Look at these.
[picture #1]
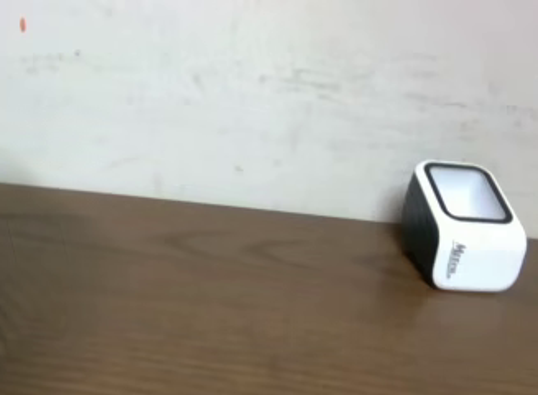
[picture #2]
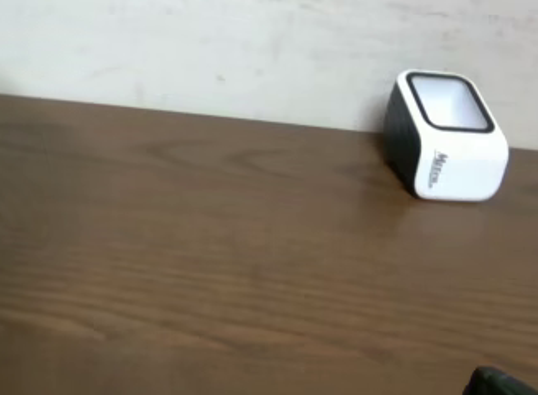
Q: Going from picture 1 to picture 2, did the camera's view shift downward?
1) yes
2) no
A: 1)
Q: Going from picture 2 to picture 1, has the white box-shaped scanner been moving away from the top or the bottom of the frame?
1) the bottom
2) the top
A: 2)
